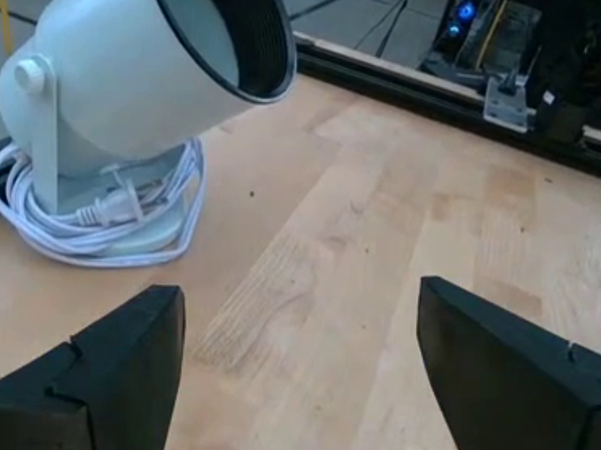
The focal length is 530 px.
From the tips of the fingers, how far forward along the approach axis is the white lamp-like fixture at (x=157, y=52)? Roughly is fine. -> 14 cm.
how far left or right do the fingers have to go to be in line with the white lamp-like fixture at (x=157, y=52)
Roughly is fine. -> I'd say 5 cm to the left.
